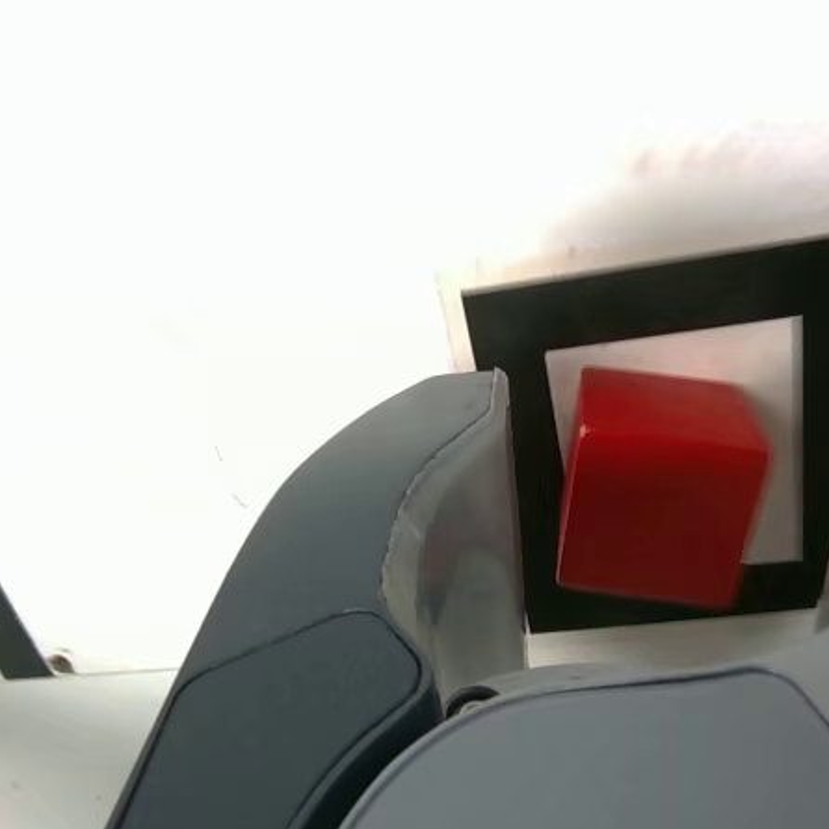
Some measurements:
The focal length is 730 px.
How much is the width of the red cube located at (668, 463) in centimeters? A rough figure will do.
4 centimetres
Compute the depth of the red cube located at (668, 463) in camera coordinates. (in centimeters) A rough figure will do.
15 centimetres
